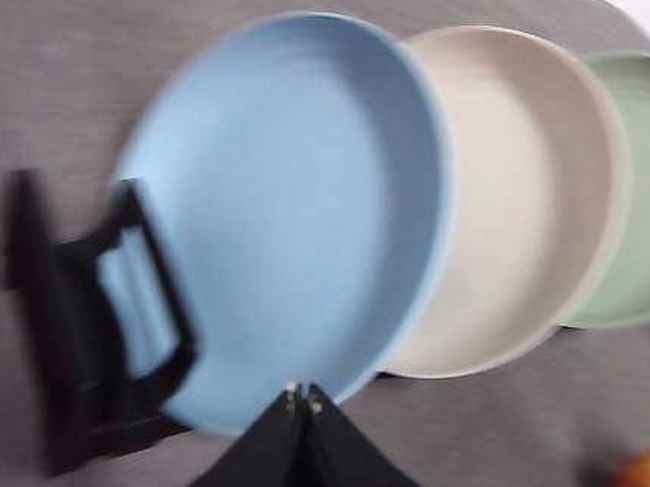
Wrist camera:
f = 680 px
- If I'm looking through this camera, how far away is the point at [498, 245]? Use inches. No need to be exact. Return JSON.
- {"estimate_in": 15}
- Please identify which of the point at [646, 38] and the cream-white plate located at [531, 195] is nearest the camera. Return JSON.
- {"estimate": "cream-white plate located at [531, 195]"}
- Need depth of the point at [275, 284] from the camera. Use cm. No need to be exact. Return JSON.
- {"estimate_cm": 34}
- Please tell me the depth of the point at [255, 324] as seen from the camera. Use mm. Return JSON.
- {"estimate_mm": 337}
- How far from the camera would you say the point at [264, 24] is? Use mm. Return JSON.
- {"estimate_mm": 344}
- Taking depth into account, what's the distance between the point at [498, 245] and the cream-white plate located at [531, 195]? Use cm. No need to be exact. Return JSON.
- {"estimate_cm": 3}
